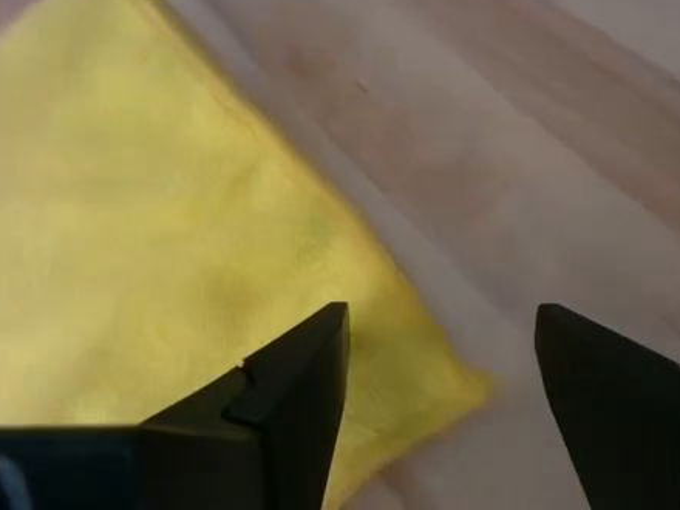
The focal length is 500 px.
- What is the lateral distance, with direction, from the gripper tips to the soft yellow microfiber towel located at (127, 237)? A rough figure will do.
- 9 cm to the left
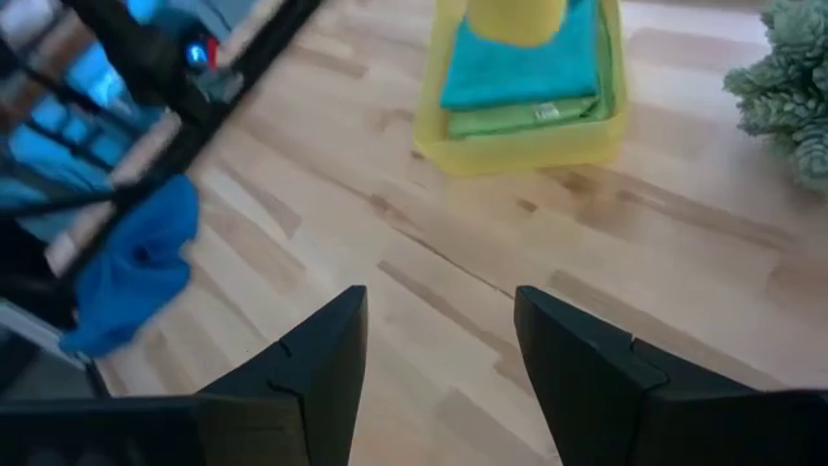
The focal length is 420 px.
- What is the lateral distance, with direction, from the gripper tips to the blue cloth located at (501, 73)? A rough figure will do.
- 8 cm to the right
